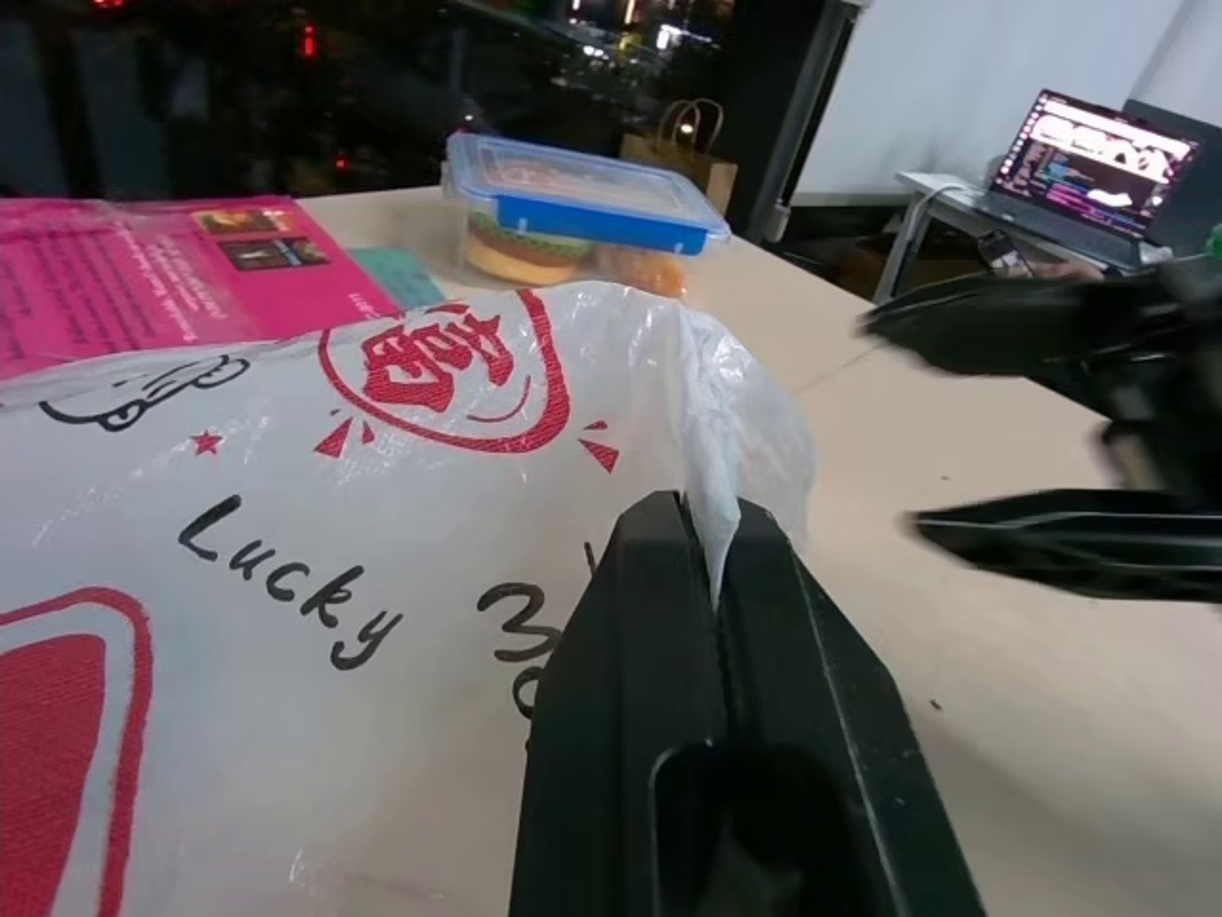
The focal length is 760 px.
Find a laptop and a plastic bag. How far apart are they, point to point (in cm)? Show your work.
Laptop: pixel (1083, 180), depth ≈ 133.9 cm
Plastic bag: pixel (294, 562), depth ≈ 11.5 cm
Offset in the image plane ≈ 103.9 cm
Depth offset = 133.9 - 11.5 = 122.4 cm
Distance = sqrt(offset in the image plane^2 + depth offset^2) = sqrt(103.9^2 + 122.4^2) = 160.6 cm
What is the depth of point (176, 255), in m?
0.369
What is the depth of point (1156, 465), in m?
0.163
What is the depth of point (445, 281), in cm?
53.8
